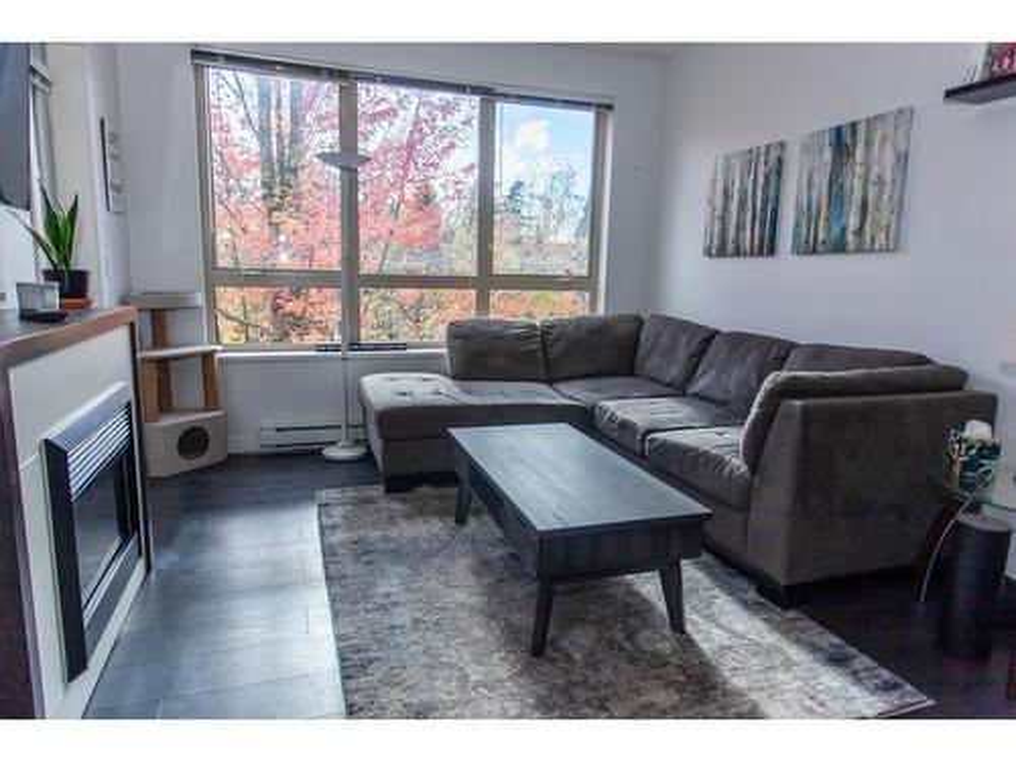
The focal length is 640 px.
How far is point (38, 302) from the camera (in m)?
1.707
